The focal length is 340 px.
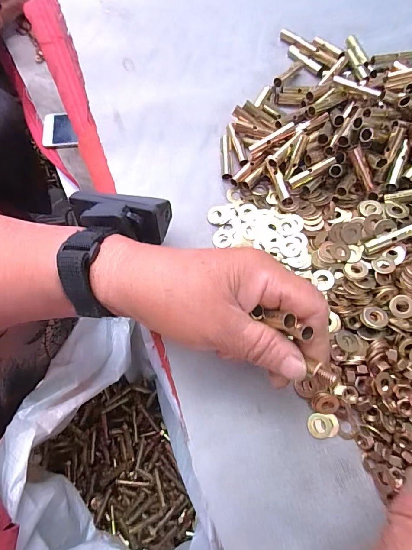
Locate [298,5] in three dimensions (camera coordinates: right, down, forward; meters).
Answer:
(0.107, -0.312, 0.392)

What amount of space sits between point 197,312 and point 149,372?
16.11 inches

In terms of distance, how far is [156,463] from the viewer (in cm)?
50.6

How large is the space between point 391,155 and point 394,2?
26.3cm

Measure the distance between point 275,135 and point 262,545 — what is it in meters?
0.308

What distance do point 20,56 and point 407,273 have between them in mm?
775

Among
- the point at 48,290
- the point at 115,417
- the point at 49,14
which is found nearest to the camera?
the point at 48,290

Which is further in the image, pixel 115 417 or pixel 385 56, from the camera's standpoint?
pixel 115 417

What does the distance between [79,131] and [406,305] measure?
1.088ft

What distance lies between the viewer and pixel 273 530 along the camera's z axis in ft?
0.718

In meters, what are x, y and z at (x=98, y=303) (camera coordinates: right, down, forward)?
(-0.065, 0.017, 0.206)

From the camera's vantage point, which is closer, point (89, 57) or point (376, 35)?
point (89, 57)

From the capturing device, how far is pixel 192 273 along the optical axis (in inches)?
7.28

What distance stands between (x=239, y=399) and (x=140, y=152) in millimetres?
233

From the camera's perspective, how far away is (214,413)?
0.242m

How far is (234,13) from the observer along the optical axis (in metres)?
0.385

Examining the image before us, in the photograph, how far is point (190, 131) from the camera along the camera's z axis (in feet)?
1.066

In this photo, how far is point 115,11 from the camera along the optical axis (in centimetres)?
36.1

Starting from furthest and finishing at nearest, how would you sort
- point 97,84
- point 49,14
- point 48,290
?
point 49,14 > point 97,84 > point 48,290

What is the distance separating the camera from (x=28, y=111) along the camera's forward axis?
0.611 m

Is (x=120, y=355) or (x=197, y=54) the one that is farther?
(x=120, y=355)

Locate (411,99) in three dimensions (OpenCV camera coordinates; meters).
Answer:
(0.172, -0.147, 0.284)

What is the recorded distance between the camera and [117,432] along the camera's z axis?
536mm
